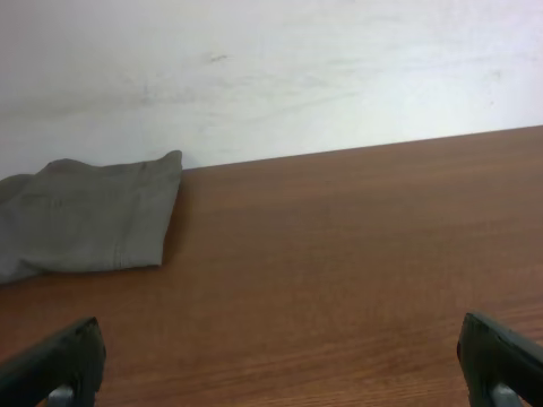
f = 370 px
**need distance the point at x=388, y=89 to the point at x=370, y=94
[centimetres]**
3.0 cm.

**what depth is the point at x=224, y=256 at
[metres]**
0.410 m.

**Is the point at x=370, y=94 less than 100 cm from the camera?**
Yes.

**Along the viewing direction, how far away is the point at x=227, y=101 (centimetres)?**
57.6 cm.

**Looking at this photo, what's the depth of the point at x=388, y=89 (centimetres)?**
58.2 cm.

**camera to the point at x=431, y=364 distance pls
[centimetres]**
26.7 cm.

